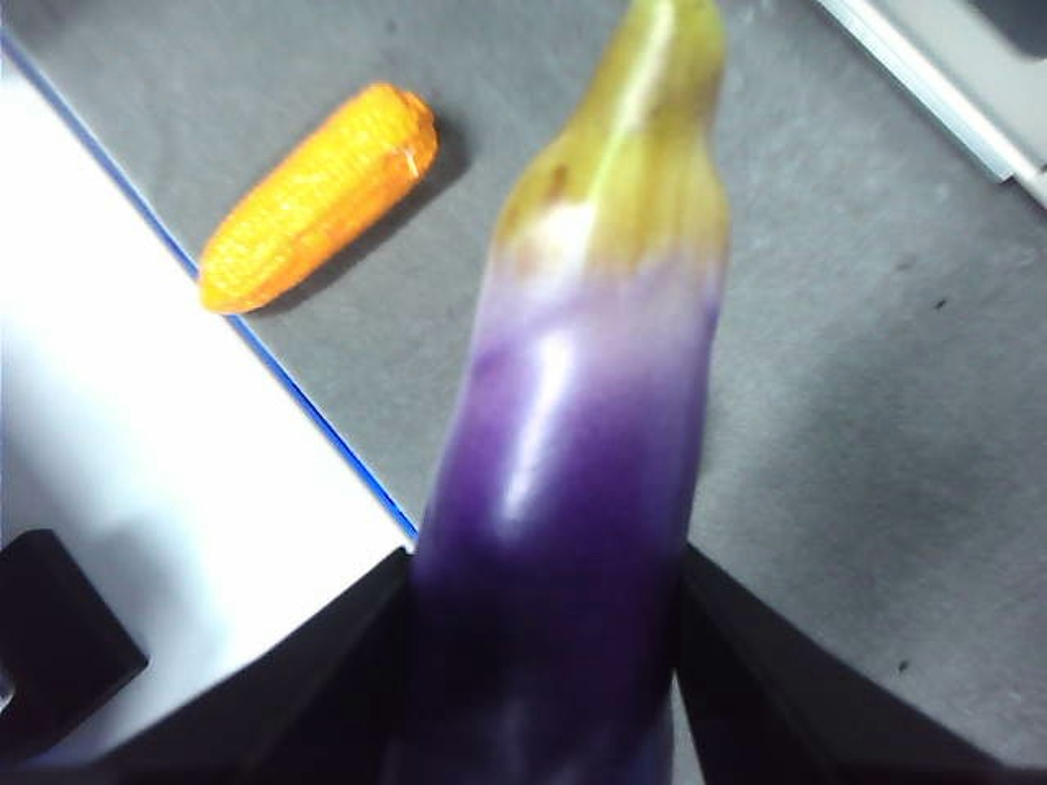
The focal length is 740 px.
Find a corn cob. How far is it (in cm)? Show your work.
Location: (319, 197)
Endpoints: (206, 308), (424, 102)
Span in the image = sqrt((424 - 206)^2 + (308 - 102)^2) = 300 px
Real span: about 13.9 cm
Distance from the camera = focal length * real span / span in the image = 740 * 13.9 / 300 = 34.3 cm
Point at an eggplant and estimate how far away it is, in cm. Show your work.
Location: (573, 409)
Endpoints: (464, 382), (706, 410)
Span in the image = sqrt((706 - 464)^2 + (410 - 382)^2) = 244 px
Real span: about 3.4 cm
Distance from the camera = focal length * real span / span in the image = 740 * 3.4 / 244 = 10.3 cm
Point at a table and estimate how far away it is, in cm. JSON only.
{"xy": [849, 458], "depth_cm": 34.2}
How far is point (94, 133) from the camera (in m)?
0.383
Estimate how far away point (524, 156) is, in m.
0.370
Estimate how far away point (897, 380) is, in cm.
34.6
